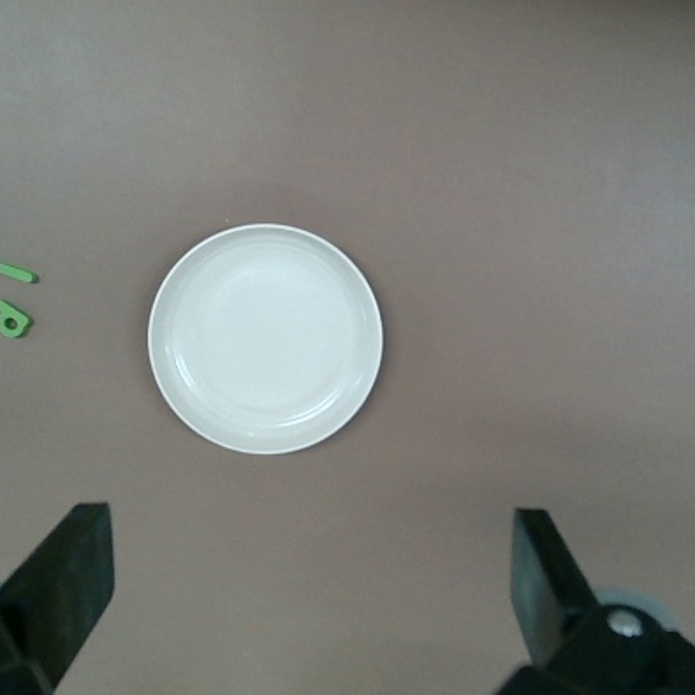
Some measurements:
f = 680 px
the beige plate width, estimated	201 mm.
